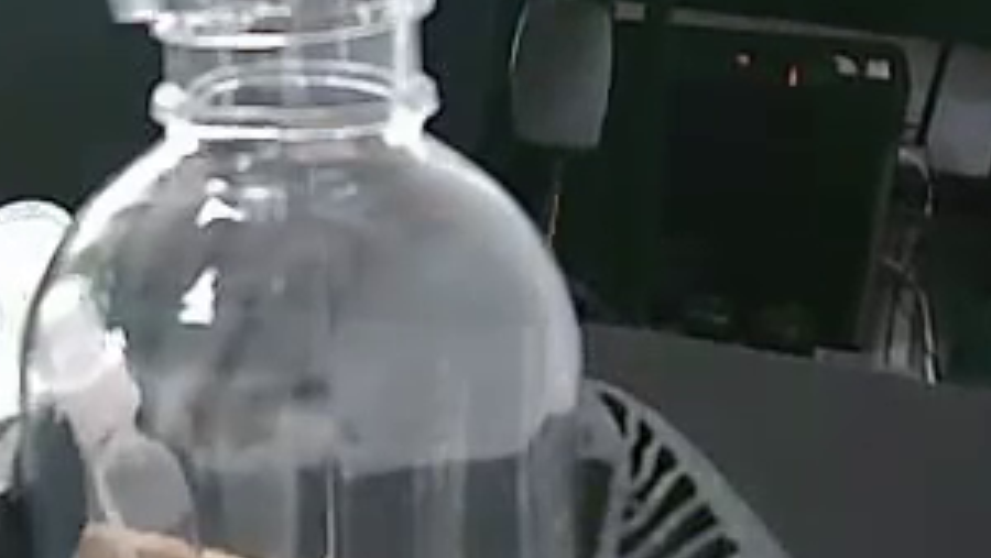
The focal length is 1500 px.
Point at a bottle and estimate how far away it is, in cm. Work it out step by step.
Position in the image: (305, 341)
Endpoints: (24, 455), (573, 455)
Apparent size = 573 - 24 = 549 px
Physical size ≈ 4.2 cm
Depth = focal length * physical size / apparent size = 1500 * 4.2 / 549 = 11.5 cm
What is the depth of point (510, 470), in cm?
11.3
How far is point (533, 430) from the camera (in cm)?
11.5
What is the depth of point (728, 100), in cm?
145.4
